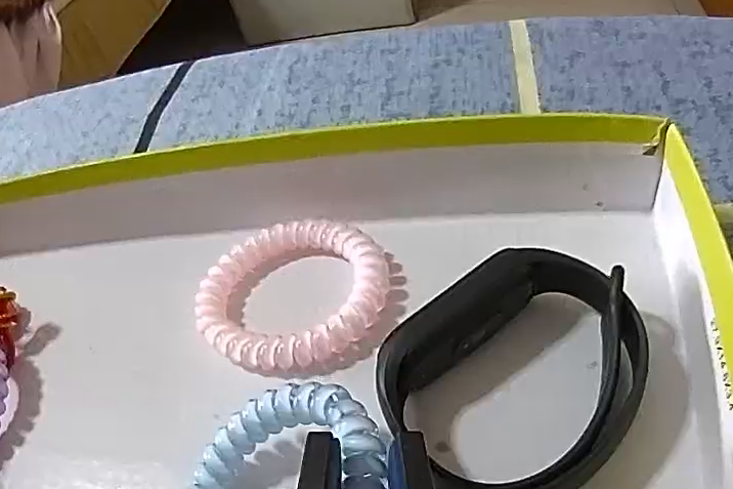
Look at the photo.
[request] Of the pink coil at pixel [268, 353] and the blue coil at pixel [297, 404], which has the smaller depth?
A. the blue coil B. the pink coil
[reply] A.
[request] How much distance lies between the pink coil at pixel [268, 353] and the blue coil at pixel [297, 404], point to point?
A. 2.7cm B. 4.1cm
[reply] A.
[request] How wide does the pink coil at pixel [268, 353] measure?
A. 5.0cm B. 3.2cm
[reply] A.
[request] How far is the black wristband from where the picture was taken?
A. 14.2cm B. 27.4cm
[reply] A.
